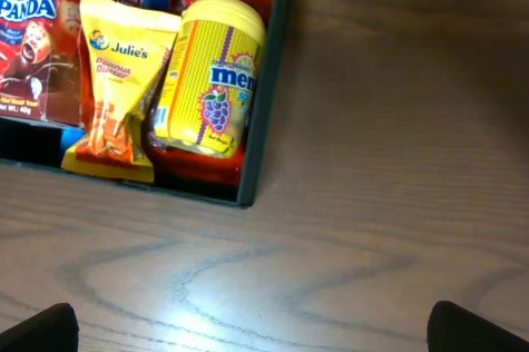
Is the container at [5, 140] located on the left relative to the gripper in this image? (Y/N) Y.
Is the yellow packet at [129, 32] located on the left relative to the gripper in this image? (Y/N) Y.
Should the gripper go up or down in the onboard camera view so it's aimed squarely at the yellow packet at [129, 32]? Up.
How far in front of the tool tip does the yellow packet at [129, 32] sit along the tool axis, ignoring sideways offset? Approx. 19.3 cm.
Estimate how much forward motion is left before the fingertips come level with the container at [5, 140]. Approx. 18.9 cm.
